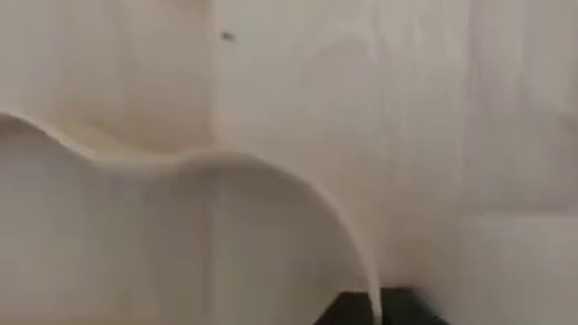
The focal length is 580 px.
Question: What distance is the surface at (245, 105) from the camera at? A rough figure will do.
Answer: 12 cm.

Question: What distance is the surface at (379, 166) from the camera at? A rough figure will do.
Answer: 11 cm.

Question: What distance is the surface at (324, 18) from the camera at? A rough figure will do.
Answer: 11 cm.

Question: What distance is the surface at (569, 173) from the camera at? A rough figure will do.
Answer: 11 cm.

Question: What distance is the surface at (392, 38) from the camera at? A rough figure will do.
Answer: 11 cm.

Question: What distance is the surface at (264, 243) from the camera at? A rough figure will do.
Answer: 11 cm.

